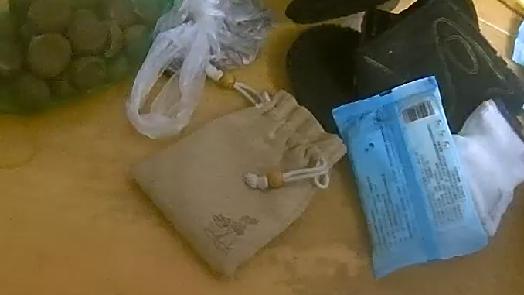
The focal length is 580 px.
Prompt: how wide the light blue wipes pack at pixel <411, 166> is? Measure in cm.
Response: 7.5cm

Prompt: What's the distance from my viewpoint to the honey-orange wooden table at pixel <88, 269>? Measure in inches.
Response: 13.9in

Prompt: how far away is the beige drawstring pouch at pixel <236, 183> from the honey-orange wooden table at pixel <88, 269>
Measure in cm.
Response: 11.4cm

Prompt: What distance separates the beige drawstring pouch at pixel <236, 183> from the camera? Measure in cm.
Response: 38.7cm

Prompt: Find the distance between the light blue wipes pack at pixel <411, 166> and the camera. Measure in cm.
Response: 38.0cm

